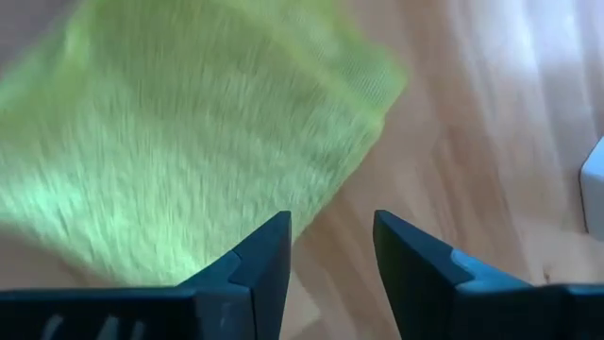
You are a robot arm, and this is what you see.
[INFO] farther target (the spot at (x=160, y=202), the spot at (x=459, y=171)): the spot at (x=459, y=171)
[INFO] the spot at (x=296, y=252) depth (from camera): 19.0 centimeters
[INFO] the spot at (x=183, y=222) depth (from camera): 16.6 centimeters
[INFO] the spot at (x=159, y=256) distance from viewpoint: 16.5 centimeters
[INFO] distance from the spot at (x=459, y=171) to the spot at (x=159, y=256): 20.1 centimeters
[INFO] closer: the spot at (x=562, y=171) or the spot at (x=188, y=223): the spot at (x=188, y=223)
